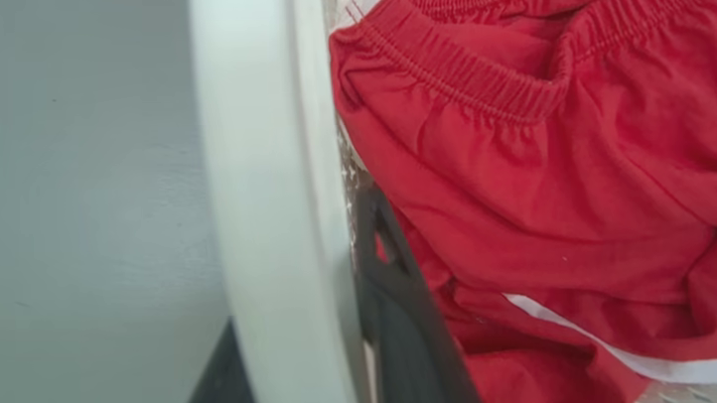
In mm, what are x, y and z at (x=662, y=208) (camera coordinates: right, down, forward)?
(104, 3, 169)

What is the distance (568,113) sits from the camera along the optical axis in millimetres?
168

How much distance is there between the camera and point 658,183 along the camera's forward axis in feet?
0.546

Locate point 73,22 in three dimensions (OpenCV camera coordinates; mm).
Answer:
(-130, -82, 210)

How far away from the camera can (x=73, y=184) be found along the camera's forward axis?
208mm

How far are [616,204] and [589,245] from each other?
18 millimetres

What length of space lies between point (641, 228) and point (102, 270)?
21.6cm

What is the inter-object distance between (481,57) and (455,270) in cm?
7.5

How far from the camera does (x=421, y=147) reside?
0.162m

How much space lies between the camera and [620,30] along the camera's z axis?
165 millimetres

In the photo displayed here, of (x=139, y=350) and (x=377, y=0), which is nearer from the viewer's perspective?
(x=377, y=0)

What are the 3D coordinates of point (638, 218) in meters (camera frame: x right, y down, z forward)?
(0.098, 0.006, 0.173)

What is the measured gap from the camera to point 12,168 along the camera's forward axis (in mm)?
204

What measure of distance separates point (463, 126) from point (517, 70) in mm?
30

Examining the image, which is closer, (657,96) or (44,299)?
(657,96)

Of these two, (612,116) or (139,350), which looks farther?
(139,350)

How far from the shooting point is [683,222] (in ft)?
0.568

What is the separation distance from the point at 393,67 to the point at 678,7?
0.319ft

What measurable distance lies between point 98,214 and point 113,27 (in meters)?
0.086

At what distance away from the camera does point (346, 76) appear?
0.526 ft

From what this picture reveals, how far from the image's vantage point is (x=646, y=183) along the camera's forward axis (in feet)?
0.543
